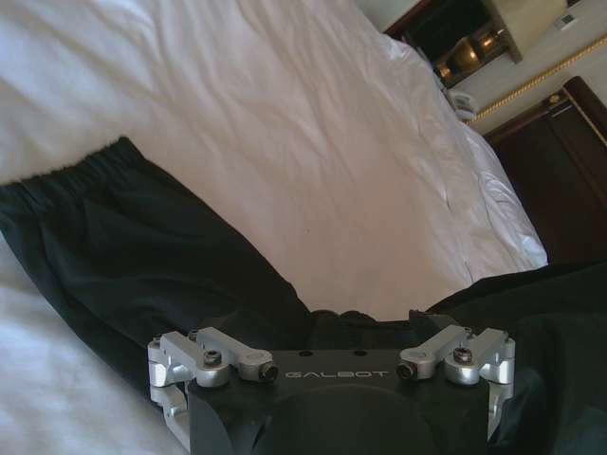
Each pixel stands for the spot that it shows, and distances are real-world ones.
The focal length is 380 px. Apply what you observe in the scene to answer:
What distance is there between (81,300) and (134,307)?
0.101 ft

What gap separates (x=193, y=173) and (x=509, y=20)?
245.3 centimetres

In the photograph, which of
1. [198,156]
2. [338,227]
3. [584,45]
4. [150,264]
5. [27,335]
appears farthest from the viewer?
[584,45]

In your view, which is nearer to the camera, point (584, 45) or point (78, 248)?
point (78, 248)

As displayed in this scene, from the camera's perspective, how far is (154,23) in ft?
1.305

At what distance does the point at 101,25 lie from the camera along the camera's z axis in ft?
1.115

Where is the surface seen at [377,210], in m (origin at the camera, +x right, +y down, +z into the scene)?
(0.124, -0.038, 0.649)

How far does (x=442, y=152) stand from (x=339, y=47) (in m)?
0.468

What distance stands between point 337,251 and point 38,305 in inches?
13.60

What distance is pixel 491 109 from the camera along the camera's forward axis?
2.344 metres

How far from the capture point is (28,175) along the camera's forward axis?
0.241 m

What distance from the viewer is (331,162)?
0.589 metres

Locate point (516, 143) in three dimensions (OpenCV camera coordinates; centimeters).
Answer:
(119.3, -50.5, 209.7)

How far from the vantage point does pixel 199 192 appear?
0.356 m

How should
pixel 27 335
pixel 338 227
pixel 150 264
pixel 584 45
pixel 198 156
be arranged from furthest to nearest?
pixel 584 45, pixel 338 227, pixel 198 156, pixel 150 264, pixel 27 335

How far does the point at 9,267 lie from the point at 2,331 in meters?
0.037

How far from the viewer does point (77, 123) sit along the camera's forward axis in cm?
28.4

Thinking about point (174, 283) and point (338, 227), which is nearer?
point (174, 283)

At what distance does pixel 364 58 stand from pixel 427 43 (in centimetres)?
278.1

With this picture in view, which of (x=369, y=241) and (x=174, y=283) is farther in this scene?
(x=369, y=241)

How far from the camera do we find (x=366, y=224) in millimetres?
598

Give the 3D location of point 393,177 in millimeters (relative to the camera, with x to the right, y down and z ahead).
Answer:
(181, -113, 768)

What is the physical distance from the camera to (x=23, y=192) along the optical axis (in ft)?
0.747
